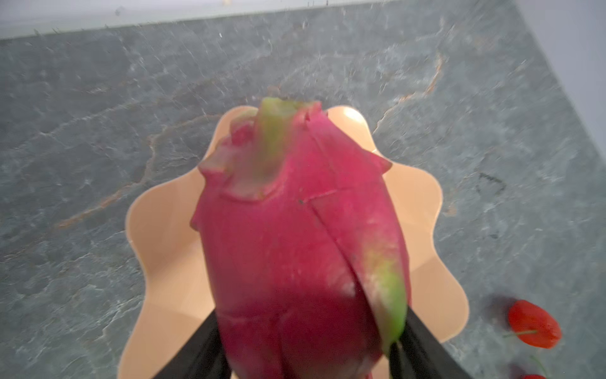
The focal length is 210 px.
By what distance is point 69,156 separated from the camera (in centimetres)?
20.3

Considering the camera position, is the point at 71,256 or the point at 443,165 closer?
the point at 71,256

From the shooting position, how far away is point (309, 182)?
6.1cm

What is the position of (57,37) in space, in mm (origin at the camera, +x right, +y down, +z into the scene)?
(-262, -147, 224)

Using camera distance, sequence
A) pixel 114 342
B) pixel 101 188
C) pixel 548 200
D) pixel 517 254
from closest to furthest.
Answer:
pixel 114 342
pixel 101 188
pixel 517 254
pixel 548 200

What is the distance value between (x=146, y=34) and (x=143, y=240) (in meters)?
0.23

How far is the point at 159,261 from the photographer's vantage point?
0.15m

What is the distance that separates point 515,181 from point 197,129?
1.364ft

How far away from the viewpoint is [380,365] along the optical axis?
0.08 meters

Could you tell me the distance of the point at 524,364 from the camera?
0.24m

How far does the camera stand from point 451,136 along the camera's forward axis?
0.954ft

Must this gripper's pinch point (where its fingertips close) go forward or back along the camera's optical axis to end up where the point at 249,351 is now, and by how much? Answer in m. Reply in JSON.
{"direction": "back", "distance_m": 0.036}

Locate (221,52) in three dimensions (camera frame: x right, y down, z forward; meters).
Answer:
(-0.101, -0.151, 0.255)

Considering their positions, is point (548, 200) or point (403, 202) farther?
point (548, 200)

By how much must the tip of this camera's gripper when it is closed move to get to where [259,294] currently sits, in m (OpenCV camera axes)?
(-0.012, -0.024, -0.037)

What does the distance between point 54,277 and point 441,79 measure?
19.09 inches

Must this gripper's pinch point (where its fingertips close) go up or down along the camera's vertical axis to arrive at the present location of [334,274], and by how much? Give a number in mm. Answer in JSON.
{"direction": "up", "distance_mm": 29}

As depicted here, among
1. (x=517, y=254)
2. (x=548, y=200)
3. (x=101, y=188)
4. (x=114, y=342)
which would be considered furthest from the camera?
(x=548, y=200)

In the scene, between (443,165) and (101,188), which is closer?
(101,188)

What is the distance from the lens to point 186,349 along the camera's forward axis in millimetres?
58

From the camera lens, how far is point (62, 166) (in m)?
0.20

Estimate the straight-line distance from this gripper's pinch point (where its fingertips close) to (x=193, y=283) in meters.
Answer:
0.12

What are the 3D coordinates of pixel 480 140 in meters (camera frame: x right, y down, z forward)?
(0.245, -0.060, 0.299)

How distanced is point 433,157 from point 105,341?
15.05 inches

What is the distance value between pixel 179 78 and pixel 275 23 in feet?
0.46

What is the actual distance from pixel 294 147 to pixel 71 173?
255mm

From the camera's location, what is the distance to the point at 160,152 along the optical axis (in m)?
0.22
